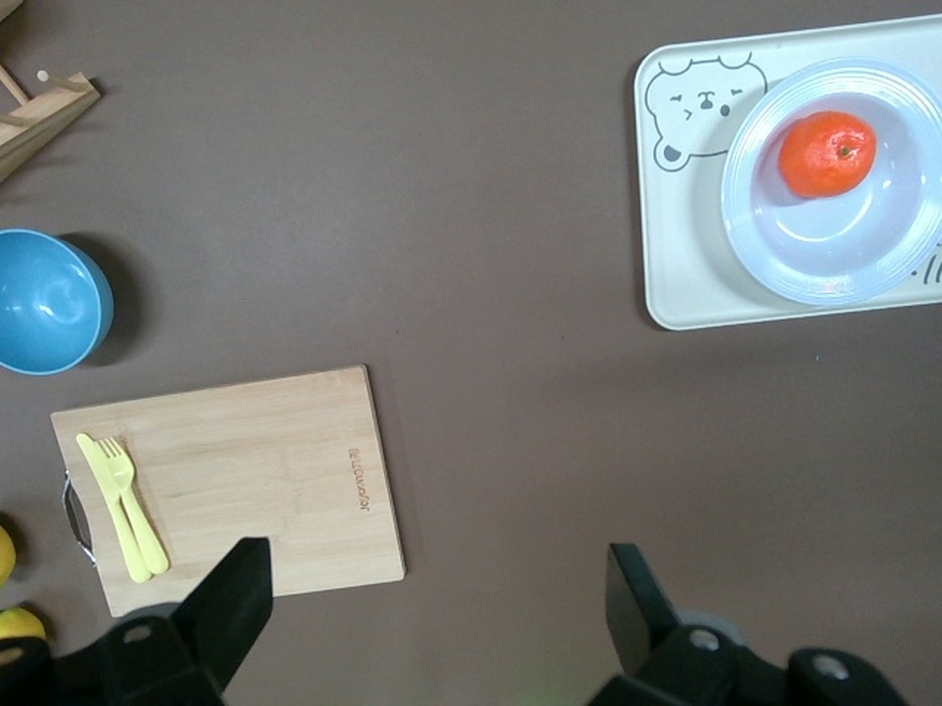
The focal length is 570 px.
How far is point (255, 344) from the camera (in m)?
0.582
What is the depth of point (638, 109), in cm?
54.1
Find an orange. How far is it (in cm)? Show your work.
Pixel: (826, 152)
Edge pixels: (827, 111), (827, 196)
Size in pixels = 196 - 111 = 85 px
True size ≈ 7.5 cm
Depth = focal length × true size / size in pixels = 570 × 7.5 / 85 = 50.3 cm
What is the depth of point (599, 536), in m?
0.621
